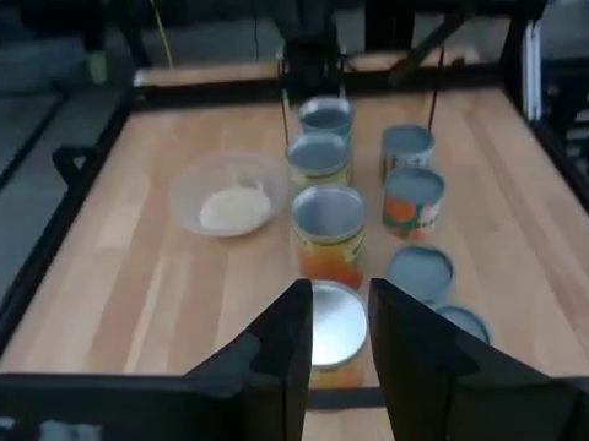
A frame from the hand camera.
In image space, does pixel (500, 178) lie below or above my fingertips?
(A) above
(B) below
(A)
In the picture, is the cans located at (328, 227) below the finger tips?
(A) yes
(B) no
(B)
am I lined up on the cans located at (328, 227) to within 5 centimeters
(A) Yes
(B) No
(B)
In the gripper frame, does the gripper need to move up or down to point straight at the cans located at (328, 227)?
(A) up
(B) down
(B)
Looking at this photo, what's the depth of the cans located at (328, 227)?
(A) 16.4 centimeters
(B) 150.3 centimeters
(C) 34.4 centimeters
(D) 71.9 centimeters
(C)
